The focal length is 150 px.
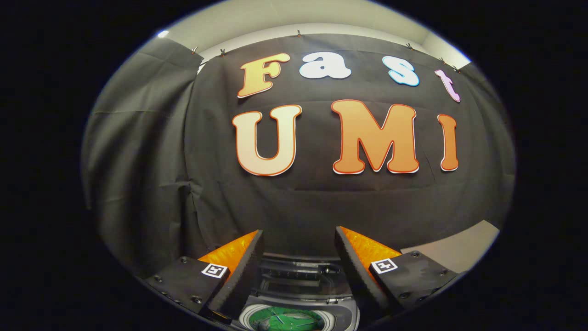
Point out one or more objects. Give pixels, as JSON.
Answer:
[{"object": "washing machine", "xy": [298, 294]}]

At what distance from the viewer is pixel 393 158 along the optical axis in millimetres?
469

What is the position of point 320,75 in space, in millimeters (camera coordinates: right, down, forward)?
(101, -484, 530)

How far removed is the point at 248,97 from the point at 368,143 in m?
0.563

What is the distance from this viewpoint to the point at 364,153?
49.4 cm

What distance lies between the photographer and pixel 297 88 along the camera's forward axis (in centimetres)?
54.6

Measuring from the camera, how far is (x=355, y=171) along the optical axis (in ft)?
1.656

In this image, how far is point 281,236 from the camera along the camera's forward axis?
0.599 meters

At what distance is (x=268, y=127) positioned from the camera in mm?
571

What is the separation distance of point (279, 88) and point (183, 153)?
0.569m

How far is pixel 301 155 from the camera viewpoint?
1.796ft

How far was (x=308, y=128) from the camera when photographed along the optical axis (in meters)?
0.535

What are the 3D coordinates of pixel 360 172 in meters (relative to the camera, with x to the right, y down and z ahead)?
(0.224, 0.004, 0.504)

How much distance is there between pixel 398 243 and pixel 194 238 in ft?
3.200

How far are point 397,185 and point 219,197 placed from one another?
0.772 metres
